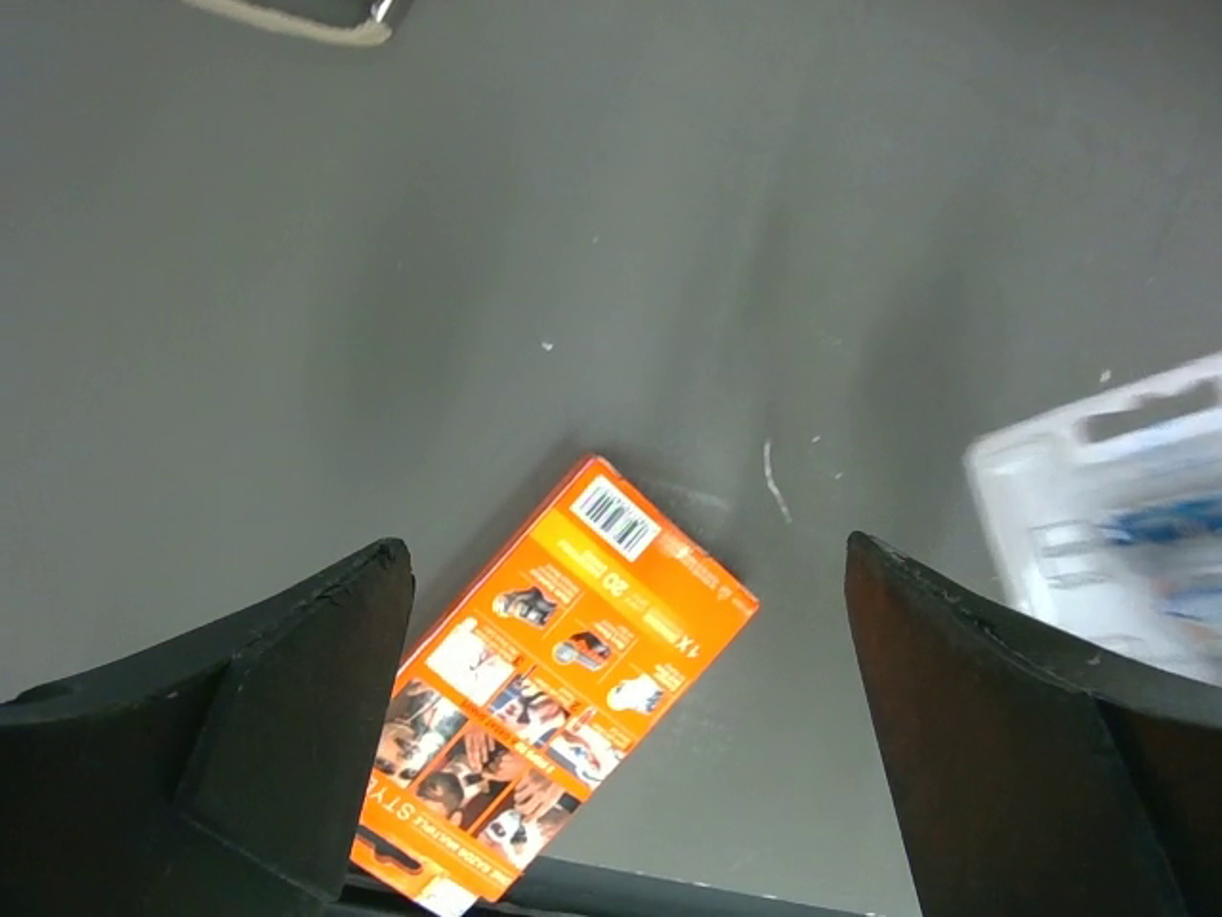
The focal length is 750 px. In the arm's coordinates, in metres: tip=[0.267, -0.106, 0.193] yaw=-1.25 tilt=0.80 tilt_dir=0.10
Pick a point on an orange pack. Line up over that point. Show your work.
Orange pack: pixel (600, 612)
Where the gripper would land: (542, 466)
Gap right in the image ≈ 0.020 m
Gap up in the image ≈ -0.059 m
Image right, in the arm's axes = (cos(yaw), sin(yaw)) = (cos(-1.25), sin(-1.25)) = (0.315, -0.949)
Image up, in the arm's axes = (-sin(yaw), cos(yaw)) = (0.949, 0.315)
Move = gap right × image right + gap up × image up = 0.020 × (0.315, -0.949) + (-0.059) × (0.949, 0.315) = (-0.050, -0.038) m
Target = tip + move = (0.267, -0.106) + (-0.050, -0.038) = (0.217, -0.144) m
Length of the move = √((-0.050)² + (-0.038)²) = 0.063 m
Lined up before the move (within 0.02 m)? 0.063 ≥ 0.02, so no
